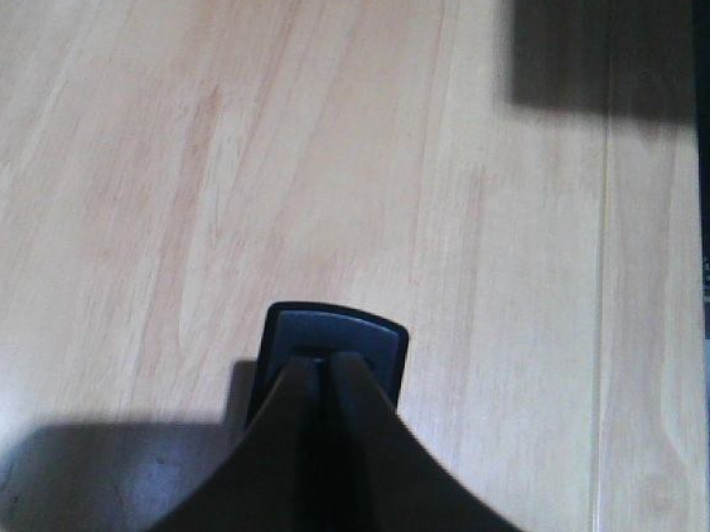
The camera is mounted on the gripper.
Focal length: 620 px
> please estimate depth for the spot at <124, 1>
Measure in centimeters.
roughly 26.3 cm
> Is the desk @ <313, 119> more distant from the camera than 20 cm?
yes
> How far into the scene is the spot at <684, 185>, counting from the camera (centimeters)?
roughly 26.6 cm
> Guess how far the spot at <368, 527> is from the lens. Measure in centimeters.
roughly 6.6 cm
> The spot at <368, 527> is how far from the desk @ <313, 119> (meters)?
roughly 0.208 m
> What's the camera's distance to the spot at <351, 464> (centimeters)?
roughly 8.1 cm
